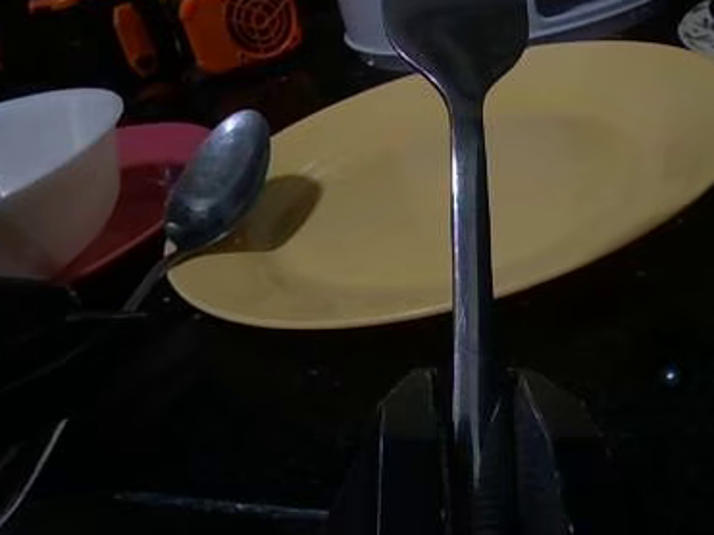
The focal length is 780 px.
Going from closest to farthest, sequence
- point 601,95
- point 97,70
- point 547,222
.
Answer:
point 547,222, point 601,95, point 97,70

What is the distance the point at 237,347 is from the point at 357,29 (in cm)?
32.5

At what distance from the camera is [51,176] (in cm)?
28.2

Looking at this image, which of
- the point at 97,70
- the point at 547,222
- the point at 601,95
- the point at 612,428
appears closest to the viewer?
the point at 612,428

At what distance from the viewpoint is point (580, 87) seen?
1.101ft

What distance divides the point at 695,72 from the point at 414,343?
16.2 cm

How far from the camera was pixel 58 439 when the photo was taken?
0.743 feet

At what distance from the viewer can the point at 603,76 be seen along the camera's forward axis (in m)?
0.331

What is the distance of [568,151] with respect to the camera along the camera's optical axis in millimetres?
302

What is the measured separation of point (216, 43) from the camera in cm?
57.6

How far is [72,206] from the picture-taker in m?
0.300

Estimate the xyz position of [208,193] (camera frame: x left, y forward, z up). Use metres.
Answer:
(0.053, 0.285, 0.027)

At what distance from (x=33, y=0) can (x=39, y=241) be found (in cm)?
37.3

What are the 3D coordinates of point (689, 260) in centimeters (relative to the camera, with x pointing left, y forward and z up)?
(-9.8, 22.4, 0.2)

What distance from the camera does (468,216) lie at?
0.126m

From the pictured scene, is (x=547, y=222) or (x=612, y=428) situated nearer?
(x=612, y=428)

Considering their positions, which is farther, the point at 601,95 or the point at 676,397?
the point at 601,95

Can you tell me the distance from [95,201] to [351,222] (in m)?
0.102

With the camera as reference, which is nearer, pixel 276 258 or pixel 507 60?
pixel 507 60

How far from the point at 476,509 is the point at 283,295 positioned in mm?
172

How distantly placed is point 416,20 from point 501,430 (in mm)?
84

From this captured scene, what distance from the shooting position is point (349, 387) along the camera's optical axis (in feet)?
0.713

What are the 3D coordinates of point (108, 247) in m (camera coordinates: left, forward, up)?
(0.098, 0.316, 0.008)
